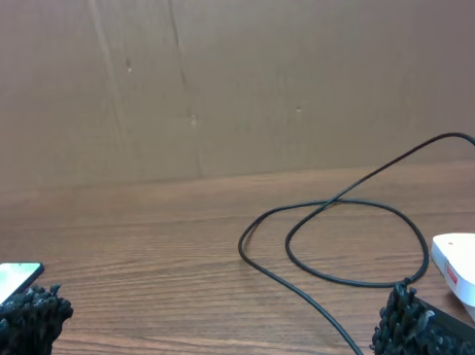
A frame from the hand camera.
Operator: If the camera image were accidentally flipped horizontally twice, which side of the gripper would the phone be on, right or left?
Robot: left
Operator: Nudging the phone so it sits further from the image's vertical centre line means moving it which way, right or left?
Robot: left
